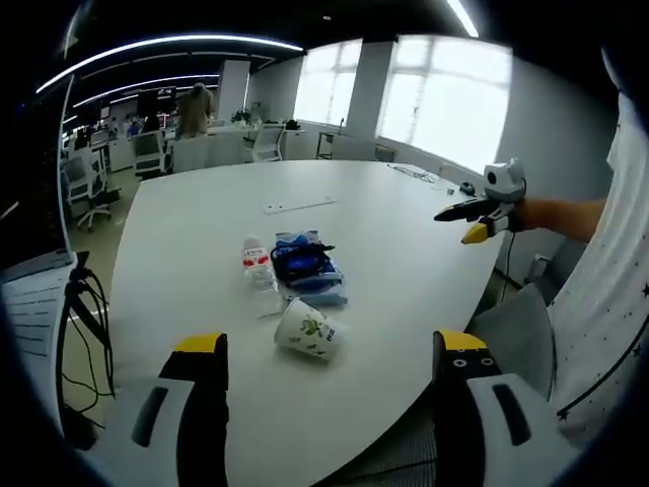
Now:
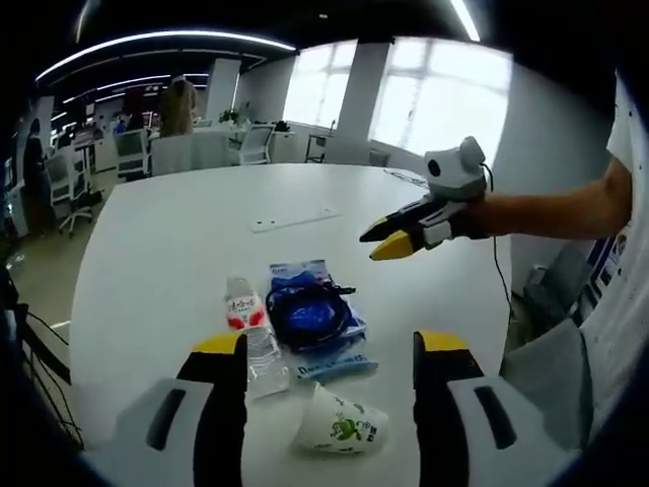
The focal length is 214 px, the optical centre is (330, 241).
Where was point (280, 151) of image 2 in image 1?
[291, 149]
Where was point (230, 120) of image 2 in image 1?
[243, 120]
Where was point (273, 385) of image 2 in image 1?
[270, 308]
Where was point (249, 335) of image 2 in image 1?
[257, 271]
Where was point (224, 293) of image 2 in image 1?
[241, 248]
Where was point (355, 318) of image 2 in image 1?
[334, 267]
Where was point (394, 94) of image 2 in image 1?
[400, 92]
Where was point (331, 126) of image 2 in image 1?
[340, 123]
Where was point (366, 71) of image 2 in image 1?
[372, 69]
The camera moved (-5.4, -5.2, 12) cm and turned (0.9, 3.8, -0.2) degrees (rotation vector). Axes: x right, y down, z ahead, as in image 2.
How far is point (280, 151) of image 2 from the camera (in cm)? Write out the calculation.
Match in image 1: (291, 149)
Lens distortion: too large to triangulate
Depth by eye ≈ 319.8 cm
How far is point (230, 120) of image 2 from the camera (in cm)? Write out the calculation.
Match in image 1: (243, 120)
Lens distortion: too large to triangulate
Depth by eye ≈ 267.0 cm
